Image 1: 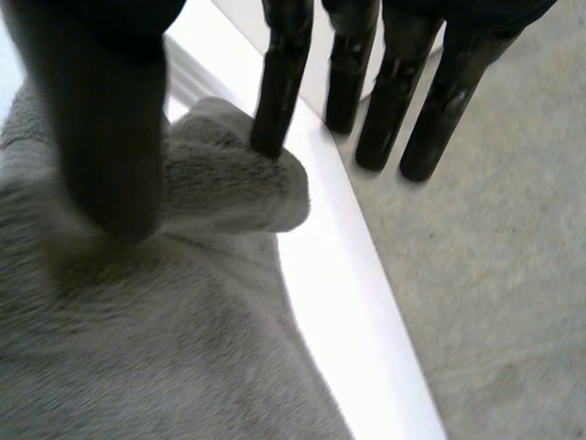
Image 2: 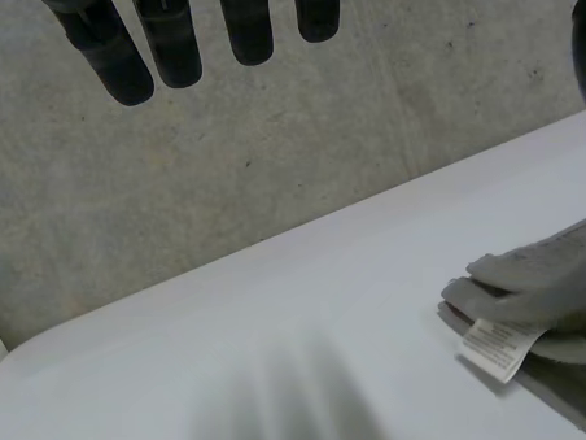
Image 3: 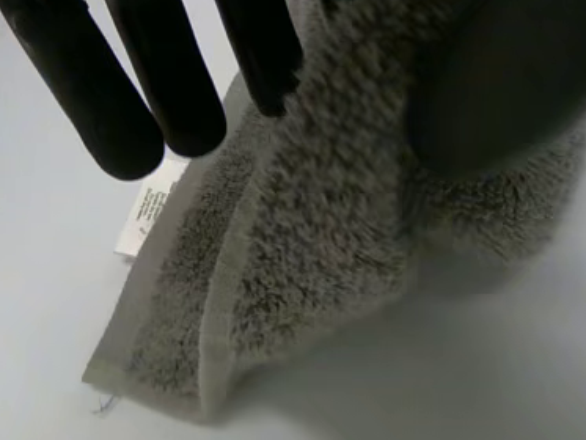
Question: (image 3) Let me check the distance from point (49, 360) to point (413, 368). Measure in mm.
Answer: ~186 millimeters

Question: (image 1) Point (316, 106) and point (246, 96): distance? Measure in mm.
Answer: ~302 millimeters

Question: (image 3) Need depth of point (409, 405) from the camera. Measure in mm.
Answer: ~239 millimeters

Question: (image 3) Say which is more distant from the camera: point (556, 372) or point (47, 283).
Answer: point (47, 283)

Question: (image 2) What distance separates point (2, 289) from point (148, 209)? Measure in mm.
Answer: ~200 millimeters

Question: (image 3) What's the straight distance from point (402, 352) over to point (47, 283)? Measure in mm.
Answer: ~206 millimeters

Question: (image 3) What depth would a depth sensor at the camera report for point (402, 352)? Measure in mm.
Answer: ~249 millimeters

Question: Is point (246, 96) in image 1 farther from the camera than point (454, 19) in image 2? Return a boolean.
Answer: false

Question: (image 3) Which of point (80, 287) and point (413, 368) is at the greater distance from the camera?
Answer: point (80, 287)

